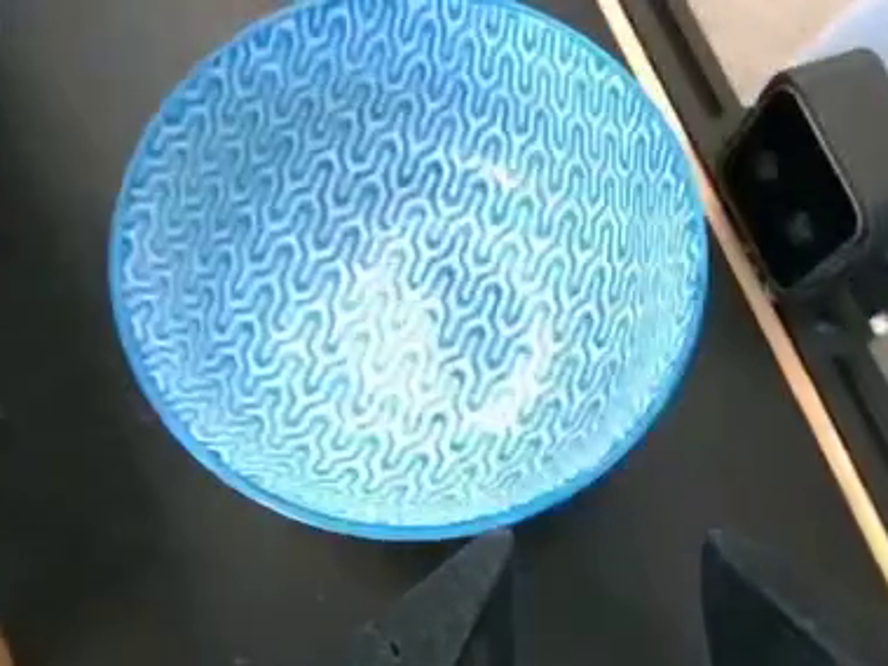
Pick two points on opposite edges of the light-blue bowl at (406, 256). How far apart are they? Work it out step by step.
True size ≈ 11.4 cm
Edge pixels: (111, 269), (706, 269)
Size in the image = 706 - 111 = 595 px
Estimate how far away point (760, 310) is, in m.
0.21
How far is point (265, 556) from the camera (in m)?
0.19
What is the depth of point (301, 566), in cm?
18.8
